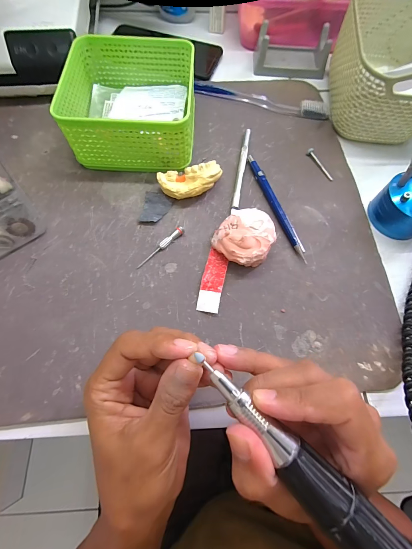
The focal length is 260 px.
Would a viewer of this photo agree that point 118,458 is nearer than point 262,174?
Yes

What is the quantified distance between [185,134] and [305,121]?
17.7 cm

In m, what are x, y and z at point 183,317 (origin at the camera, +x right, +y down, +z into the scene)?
(-0.021, 0.039, 0.238)

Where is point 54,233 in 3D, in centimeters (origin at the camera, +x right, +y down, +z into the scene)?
(-15.2, -4.1, 26.3)

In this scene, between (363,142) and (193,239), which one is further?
(363,142)

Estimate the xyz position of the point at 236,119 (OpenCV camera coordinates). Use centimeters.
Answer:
(3.8, -19.5, 33.0)

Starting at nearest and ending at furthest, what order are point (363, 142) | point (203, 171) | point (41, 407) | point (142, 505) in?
point (142, 505), point (41, 407), point (203, 171), point (363, 142)

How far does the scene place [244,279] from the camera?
253mm

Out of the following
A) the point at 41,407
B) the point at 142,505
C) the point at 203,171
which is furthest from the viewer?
the point at 203,171

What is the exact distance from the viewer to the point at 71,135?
253 millimetres

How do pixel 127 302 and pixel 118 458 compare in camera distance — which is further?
pixel 127 302

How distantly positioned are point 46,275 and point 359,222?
32.0cm

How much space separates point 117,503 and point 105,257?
0.19 m

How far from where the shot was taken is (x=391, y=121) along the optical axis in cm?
28.7

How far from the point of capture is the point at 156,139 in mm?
256

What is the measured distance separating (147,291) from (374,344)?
0.21 metres

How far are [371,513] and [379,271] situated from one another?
201 mm

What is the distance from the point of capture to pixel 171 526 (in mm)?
360

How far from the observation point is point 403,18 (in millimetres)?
394

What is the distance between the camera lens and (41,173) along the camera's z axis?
291 mm

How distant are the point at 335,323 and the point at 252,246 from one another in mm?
104

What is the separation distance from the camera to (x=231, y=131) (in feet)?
1.06

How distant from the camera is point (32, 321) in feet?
0.77
